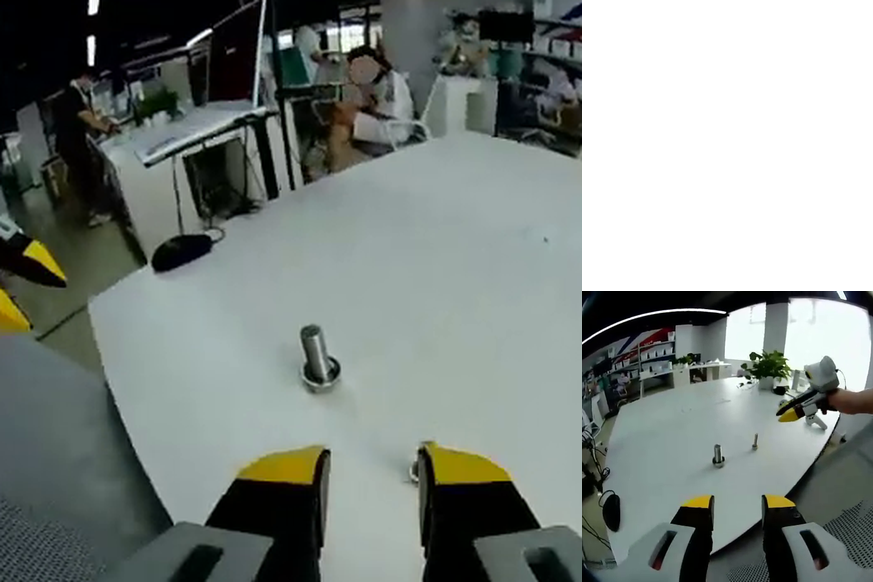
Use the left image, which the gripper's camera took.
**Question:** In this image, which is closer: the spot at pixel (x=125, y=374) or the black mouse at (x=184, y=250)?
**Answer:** spot at pixel (x=125, y=374)

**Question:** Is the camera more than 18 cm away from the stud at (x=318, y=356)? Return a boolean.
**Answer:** True

